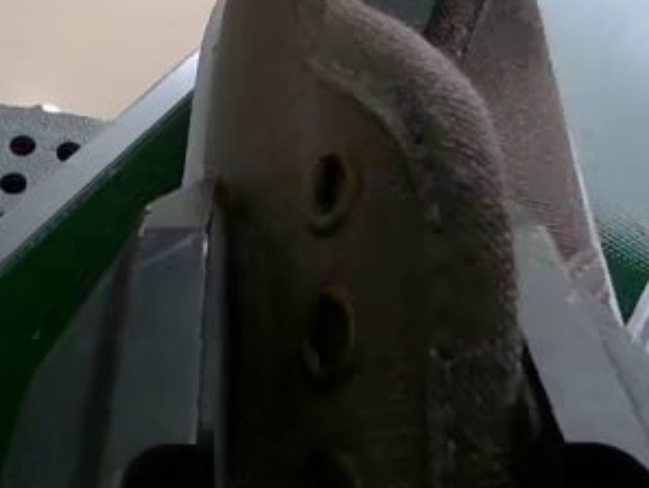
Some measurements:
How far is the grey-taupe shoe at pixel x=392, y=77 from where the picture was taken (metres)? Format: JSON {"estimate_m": 0.070}
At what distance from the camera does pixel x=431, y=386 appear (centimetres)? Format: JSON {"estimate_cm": 6.5}
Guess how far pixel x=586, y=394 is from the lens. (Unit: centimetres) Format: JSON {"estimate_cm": 6.7}
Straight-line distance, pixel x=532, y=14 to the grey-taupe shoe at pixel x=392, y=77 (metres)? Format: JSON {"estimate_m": 0.052}
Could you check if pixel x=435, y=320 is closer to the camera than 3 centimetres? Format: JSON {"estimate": false}
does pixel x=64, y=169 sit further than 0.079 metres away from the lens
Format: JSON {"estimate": true}
